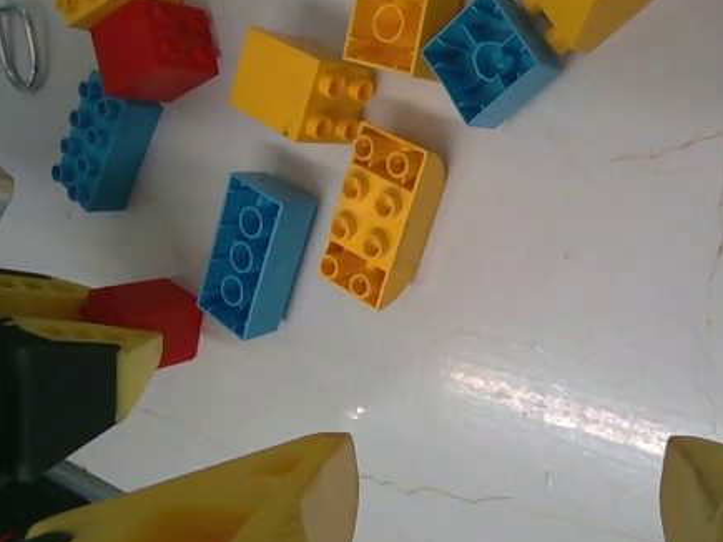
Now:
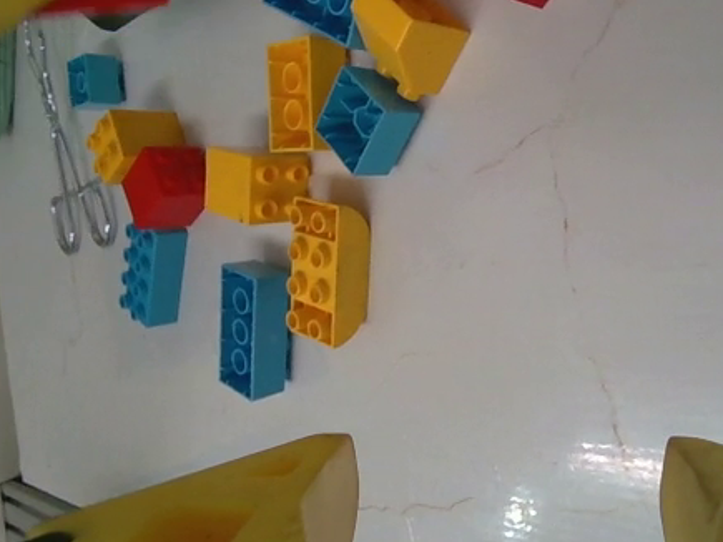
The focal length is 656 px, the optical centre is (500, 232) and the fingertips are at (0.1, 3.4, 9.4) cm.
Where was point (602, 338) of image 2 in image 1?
out of view
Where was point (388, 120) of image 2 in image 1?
[534, 72]
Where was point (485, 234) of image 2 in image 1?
[608, 231]
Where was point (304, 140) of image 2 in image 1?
[398, 59]
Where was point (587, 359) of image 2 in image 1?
[701, 394]
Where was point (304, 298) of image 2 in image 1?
[350, 245]
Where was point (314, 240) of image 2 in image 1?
[381, 181]
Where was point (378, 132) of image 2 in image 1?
[519, 83]
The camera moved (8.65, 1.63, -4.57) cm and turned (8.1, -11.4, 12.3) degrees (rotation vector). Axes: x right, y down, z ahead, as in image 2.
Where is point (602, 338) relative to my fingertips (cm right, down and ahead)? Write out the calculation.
Same point in image 1: out of view, so can't triangulate
Depth ≈ 22.4 cm
Right of the camera = (x - centre x) × depth / focal length = (602 - 500) × 22.4 / 656 = 3.5 cm
Down from the camera = (y - centre y) × depth / focal length = (338 - 232) × 22.4 / 656 = 3.6 cm
Offset = (right, down, depth) - fingertips = (3.5, 3.6, 22.4) - (0.1, 3.4, 9.4) = (3.4, 0.2, 13.0) cm
Between the fingers? no
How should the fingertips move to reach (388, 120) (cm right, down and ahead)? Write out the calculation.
Same point in image 1: (534, 72)
Lens distortion: small
With the camera's turn undone = (534, 72) rotated by (-8.1, 11.4, -12.3) degrees = (639, 147)
Disparity in x = 639 - 388 = 251 px
Pixels from centre = 639 - 500 = 139 px
Depth = (focal length × move right - pixels from centre × move ahead) / disparity = (656 × 8.65 - 139 × (-4.57)) / 251 = (5674.4 - (-635.23)) / 251 = 6309.63 / 251 = 25.1 cm
Right of the camera = (x - centre x) × depth / focal length = (388 - 500) × 25.1 / 656 = -4.3 cm
Down from the camera = (y - centre y) × depth / focal length = (120 - 232) × 25.1 / 656 = -4.3 cm
Offset = (right, down, depth) - fingertips = (-4.3, -4.3, 25.1) - (0.1, 3.4, 9.4) = (-4.4, -7.7, 15.7) cm
Between the fingers? no
